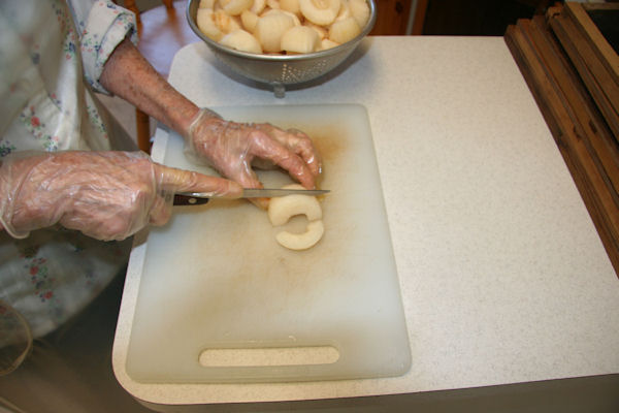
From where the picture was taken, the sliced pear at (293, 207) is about 22.3 inches away.
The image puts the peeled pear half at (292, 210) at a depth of 22.4 inches.
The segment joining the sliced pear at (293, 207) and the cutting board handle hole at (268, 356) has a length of 6.0 inches.
